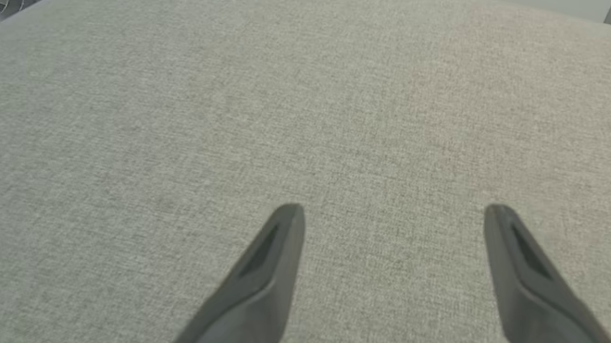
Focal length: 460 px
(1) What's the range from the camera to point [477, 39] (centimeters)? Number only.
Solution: 31.0
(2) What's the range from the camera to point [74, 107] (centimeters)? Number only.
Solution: 24.6
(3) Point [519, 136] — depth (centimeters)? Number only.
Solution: 22.8
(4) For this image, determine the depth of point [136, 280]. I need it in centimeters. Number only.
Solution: 17.4
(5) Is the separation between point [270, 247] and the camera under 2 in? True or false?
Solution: False.
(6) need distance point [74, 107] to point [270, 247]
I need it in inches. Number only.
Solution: 7.6
